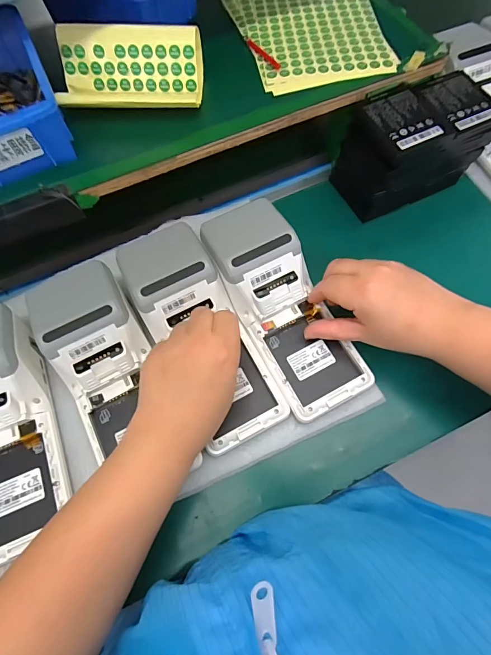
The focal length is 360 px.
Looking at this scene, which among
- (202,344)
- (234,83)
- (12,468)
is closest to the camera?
(202,344)

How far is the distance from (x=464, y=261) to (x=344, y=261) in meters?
0.172

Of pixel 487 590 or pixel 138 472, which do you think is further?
pixel 138 472

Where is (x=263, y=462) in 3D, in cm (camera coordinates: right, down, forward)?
(1.6, 12.1, 32.5)

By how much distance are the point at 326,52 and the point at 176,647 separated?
0.468 meters

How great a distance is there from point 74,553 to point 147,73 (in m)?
0.376

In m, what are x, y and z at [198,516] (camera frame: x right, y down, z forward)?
(-0.038, 0.155, 0.299)

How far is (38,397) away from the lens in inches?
12.63

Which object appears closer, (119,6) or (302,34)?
(119,6)

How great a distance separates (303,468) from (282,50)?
0.395 m

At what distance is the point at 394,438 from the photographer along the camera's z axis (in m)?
0.321

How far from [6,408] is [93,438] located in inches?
2.86

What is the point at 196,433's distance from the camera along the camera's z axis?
0.255 meters

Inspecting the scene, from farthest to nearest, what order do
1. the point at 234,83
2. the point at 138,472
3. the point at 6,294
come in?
the point at 6,294
the point at 234,83
the point at 138,472

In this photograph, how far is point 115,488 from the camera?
23.0 centimetres

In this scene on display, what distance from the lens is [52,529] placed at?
0.221m

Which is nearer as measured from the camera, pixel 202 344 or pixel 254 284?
pixel 202 344

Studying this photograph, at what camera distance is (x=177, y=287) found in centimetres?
31.7

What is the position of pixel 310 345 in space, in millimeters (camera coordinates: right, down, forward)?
(62, 17, 344)

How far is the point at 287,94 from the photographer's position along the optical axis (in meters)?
0.335

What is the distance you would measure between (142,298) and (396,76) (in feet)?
1.021

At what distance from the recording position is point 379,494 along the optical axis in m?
0.299

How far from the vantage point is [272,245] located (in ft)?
1.064
